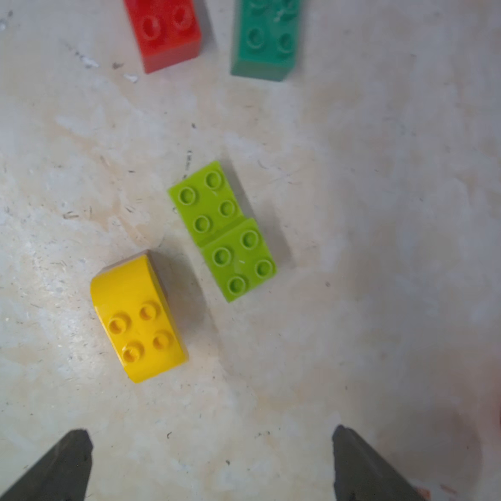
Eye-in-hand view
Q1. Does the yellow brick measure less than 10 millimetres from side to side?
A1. no

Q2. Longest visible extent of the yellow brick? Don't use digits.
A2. sixty millimetres

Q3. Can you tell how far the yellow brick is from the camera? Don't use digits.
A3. one hundred forty-nine millimetres

